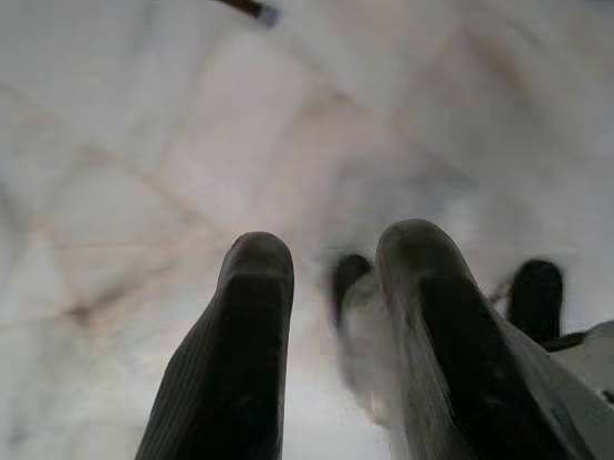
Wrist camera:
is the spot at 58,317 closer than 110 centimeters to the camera yes
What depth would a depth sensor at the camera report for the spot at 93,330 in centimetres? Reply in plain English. 70.5 centimeters.
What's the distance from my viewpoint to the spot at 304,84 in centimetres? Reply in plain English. Maybe 65.5 centimeters.
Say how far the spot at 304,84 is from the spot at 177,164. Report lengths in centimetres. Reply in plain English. Around 22.6 centimeters, point to point.
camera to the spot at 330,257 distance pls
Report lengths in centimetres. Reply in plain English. It's roughly 66.5 centimeters from the lens.
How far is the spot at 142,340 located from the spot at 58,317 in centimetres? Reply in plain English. That's roughly 15.0 centimeters.
